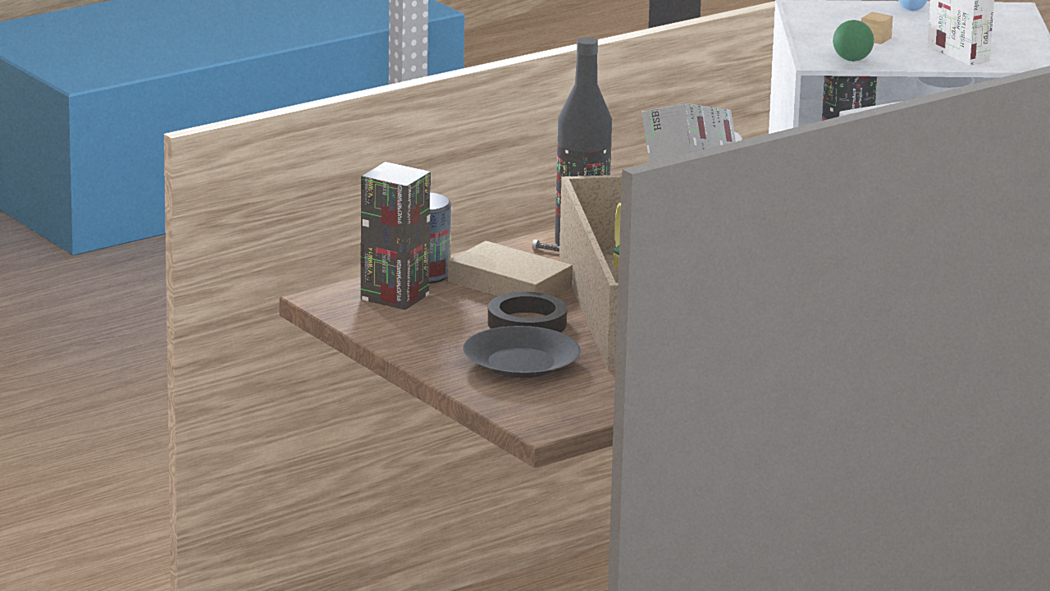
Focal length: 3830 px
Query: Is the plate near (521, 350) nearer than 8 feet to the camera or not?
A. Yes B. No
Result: B
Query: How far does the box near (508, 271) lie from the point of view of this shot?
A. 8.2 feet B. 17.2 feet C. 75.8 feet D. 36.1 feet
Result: B
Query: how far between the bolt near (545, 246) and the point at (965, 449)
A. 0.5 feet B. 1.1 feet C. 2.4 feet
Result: C
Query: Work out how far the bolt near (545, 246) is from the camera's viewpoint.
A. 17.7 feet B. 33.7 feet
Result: A
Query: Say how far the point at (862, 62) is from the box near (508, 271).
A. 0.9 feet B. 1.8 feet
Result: B
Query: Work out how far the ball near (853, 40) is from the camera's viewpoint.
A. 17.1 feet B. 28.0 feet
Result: A
